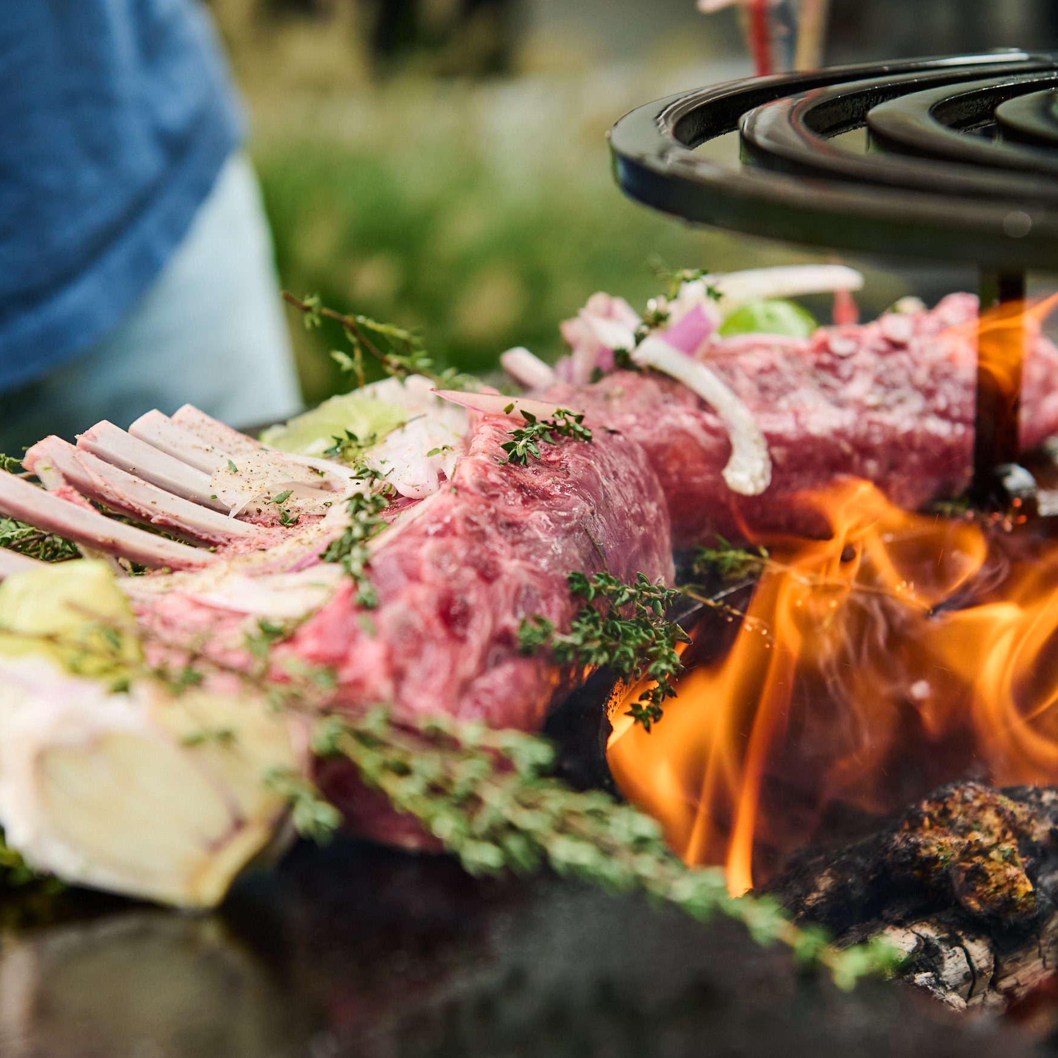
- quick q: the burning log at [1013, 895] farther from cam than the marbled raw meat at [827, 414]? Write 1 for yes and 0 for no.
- 0
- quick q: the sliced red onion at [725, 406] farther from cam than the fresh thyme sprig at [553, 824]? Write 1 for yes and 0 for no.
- 1
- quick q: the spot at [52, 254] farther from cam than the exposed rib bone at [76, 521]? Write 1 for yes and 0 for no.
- 1
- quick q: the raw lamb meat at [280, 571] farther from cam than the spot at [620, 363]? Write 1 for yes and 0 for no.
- 0
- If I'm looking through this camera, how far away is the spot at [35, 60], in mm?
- 675 millimeters
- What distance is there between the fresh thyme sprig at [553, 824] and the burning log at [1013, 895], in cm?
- 15.2 centimeters
